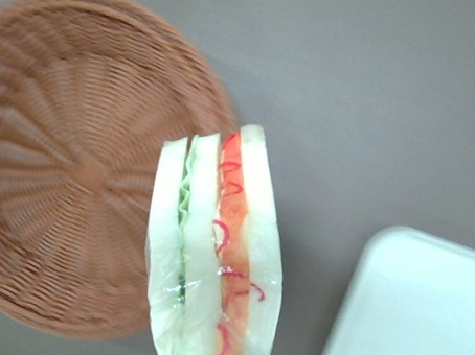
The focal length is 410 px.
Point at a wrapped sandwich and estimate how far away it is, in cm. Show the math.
Position in the image: (215, 285)
Edge pixels: (150, 306), (281, 303)
Apparent size = √((281 - 150)² + (306 - 303)²) = 131 px
Real size ≈ 4.5 cm
Distance = focal length × real size / apparent size = 410 × 4.5 / 131 = 14.1 cm
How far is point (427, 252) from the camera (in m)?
0.378
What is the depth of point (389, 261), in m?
0.383
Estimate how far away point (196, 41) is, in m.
0.370
